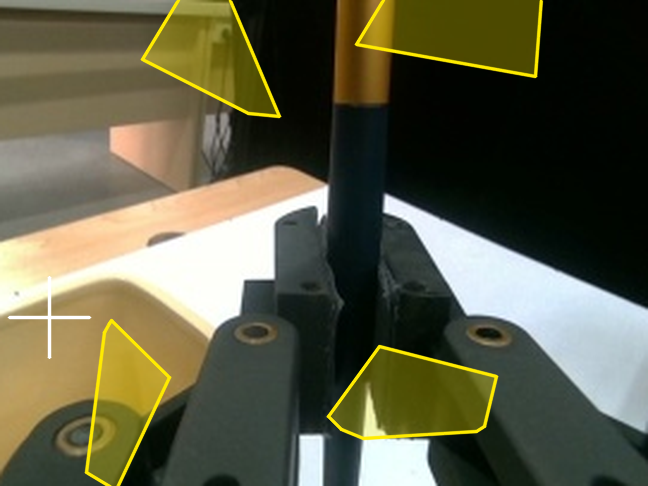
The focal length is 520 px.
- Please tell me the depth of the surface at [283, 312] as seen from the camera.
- About 8.0 centimeters
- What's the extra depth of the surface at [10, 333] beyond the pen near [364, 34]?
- About 8.5 centimeters
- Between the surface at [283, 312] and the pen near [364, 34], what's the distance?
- About 4.5 centimeters
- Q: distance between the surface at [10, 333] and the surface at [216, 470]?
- About 15.0 centimeters
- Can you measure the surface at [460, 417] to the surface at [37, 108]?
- About 168.3 centimeters
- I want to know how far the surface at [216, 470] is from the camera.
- About 5.0 centimeters
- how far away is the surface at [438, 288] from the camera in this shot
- About 8.4 centimeters
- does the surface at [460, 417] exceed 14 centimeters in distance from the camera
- No
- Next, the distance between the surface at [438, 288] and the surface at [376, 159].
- About 2.3 centimeters
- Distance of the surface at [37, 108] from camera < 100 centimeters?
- No
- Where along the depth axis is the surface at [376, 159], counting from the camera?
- About 8.8 centimeters
